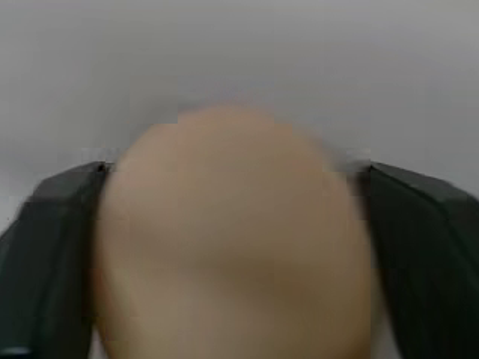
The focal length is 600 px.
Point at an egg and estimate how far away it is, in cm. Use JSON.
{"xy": [235, 275], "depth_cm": 7.7}
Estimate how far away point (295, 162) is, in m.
0.085
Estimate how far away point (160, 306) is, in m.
0.077
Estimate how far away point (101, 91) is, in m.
0.104
